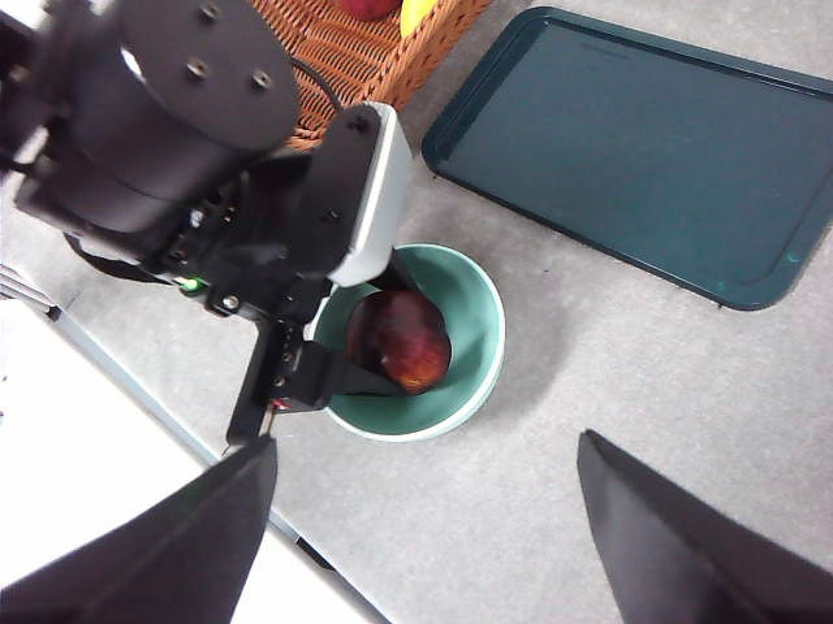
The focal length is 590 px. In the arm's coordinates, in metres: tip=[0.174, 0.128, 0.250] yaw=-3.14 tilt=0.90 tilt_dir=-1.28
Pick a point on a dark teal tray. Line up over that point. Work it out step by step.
Dark teal tray: at (638, 150)
Spot straight below the gripper: (570, 553)
Gap right in the picture ≈ 0.071 m
Gap up in the picture ≈ 0.247 m
Picture right, in the arm's axes = (cos(yaw), sin(yaw)) = (cos(-3.14), sin(-3.14)) = (-1.000, -0.002)
Picture up, in the arm's axes = (-sin(yaw), cos(yaw)) = (0.002, -1.000)
Move = gap right * picture right + gap up * picture up = 0.071 * (-1.000, -0.002) + 0.247 * (0.002, -1.000) = (-0.071, -0.247) m
New position = tip + move = (0.174, 0.128) + (-0.071, -0.247) = (0.103, -0.119) m
Length of the move = sqrt((-0.071)^2 + (-0.247)^2) = 0.257 m
Lined up to begin with (within 0.02 m)? 0.257 >= 0.02, so no
